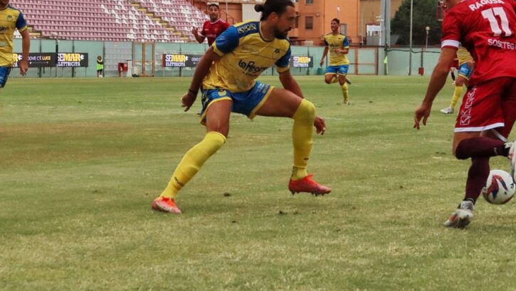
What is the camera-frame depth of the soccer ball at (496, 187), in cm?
767.2
